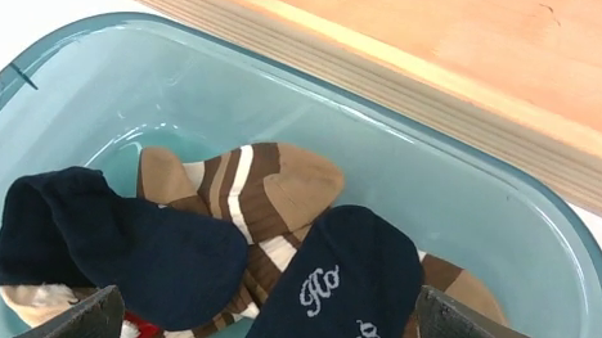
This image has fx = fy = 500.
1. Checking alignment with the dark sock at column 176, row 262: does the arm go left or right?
left
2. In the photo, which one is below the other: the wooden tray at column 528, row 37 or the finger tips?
the finger tips
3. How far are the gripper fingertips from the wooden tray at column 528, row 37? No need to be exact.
about 13 inches
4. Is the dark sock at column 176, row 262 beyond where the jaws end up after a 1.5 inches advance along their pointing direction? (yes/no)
yes
